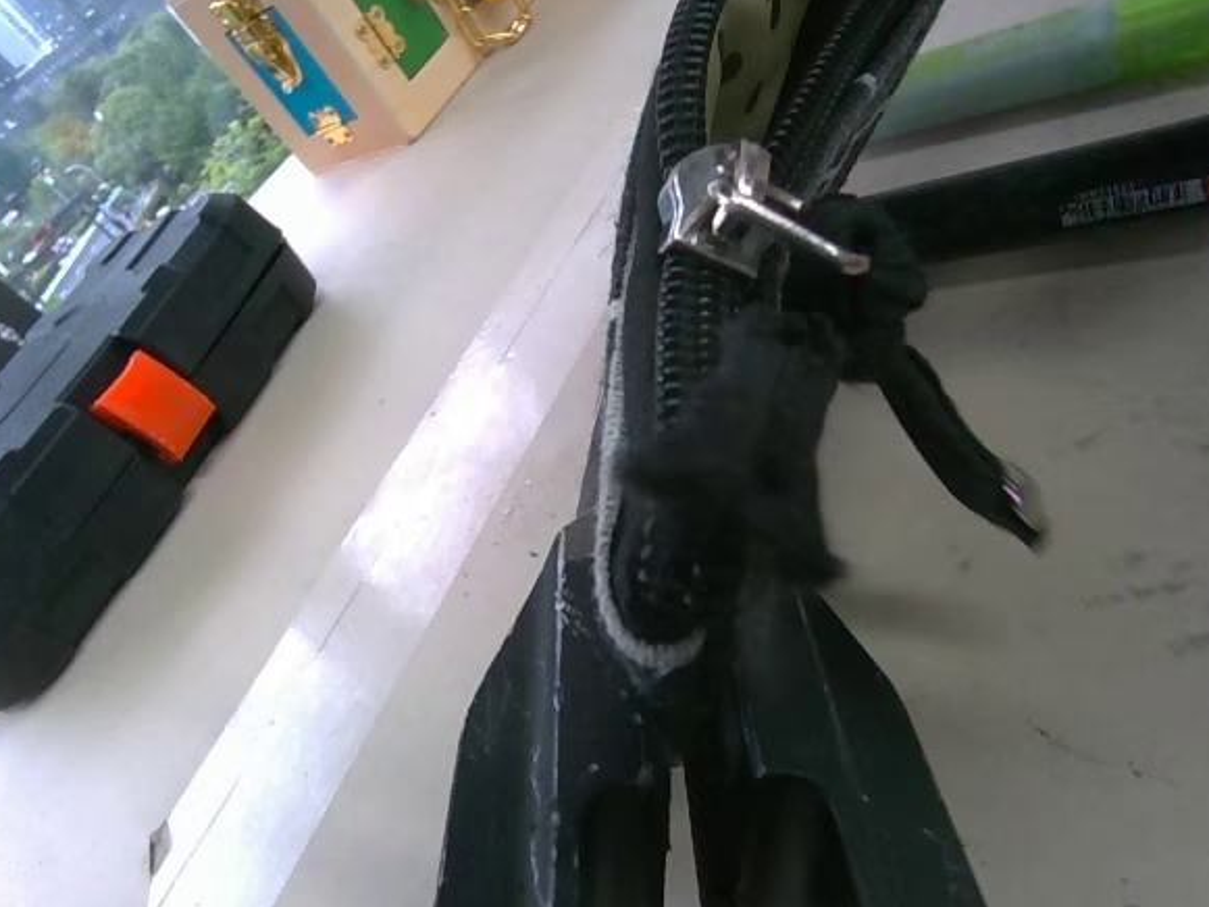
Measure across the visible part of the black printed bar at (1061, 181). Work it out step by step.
Actual size ≈ 1.5 cm
Opposite edges: (1055, 153), (1073, 230)
Apparent size = √((1073 - 1055)² + (230 - 153)²) = 79 px
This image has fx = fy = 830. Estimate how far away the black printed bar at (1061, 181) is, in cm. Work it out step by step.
Depth = focal length · actual size / apparent size = 830 · 1.5 / 79 = 15.8 cm
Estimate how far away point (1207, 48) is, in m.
0.176
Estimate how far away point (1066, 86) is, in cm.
19.3
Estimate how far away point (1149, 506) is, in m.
0.127
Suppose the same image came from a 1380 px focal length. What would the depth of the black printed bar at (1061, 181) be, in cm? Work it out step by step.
Depth = focal length · actual size / apparent size = 1380 · 1.5 / 79 = 26.2 cm
